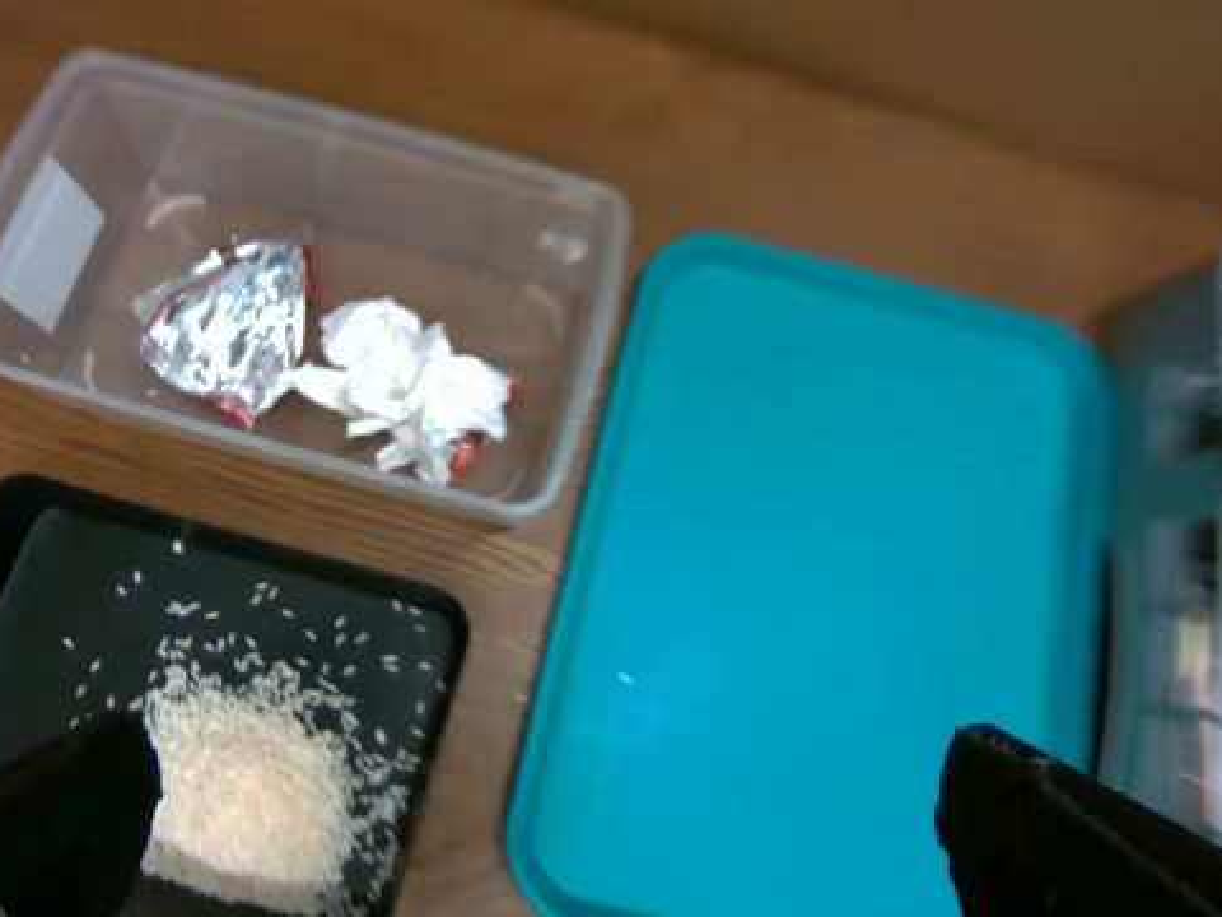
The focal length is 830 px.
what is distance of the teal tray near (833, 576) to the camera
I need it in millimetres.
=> 490 millimetres.
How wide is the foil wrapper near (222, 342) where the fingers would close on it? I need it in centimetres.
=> 8.5 centimetres.
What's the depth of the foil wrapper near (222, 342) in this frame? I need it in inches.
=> 18.6 inches.
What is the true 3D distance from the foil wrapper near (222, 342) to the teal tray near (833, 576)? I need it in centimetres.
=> 38.1 centimetres.
